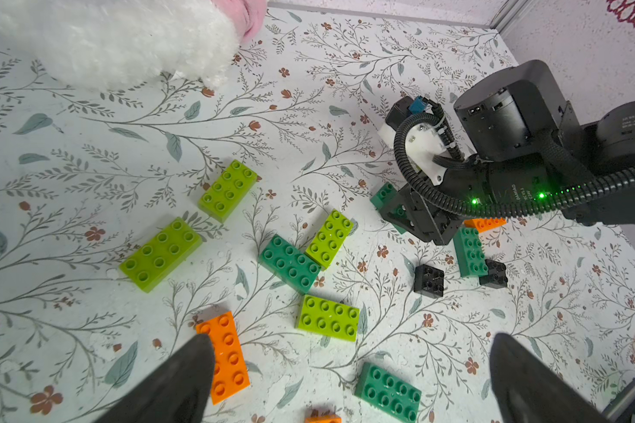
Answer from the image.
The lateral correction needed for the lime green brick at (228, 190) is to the left.
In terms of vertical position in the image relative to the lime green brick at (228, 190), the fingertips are further down.
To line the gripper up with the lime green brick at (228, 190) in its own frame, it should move 14.3 cm to the left and 6.6 cm down.
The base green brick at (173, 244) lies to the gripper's left.
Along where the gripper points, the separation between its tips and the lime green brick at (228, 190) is 22.5 cm.
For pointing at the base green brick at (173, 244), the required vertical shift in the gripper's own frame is down.
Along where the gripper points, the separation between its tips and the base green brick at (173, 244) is 16.6 cm.
